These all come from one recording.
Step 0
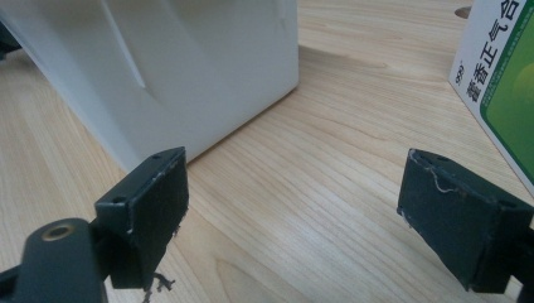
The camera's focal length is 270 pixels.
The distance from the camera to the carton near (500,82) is 16 cm.
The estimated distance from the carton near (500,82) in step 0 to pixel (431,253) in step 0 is 11 cm.
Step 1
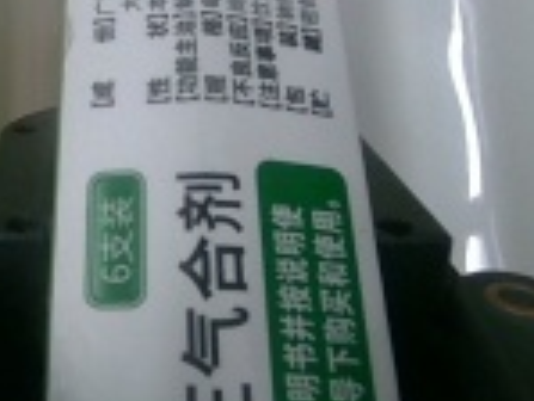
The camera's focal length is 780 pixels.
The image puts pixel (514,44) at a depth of 22 cm.
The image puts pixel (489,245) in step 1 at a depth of 21 cm.
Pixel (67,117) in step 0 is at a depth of 26 cm.
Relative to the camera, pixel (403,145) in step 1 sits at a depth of 21 cm.
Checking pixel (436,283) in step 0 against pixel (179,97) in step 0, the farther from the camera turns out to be pixel (179,97) in step 0.
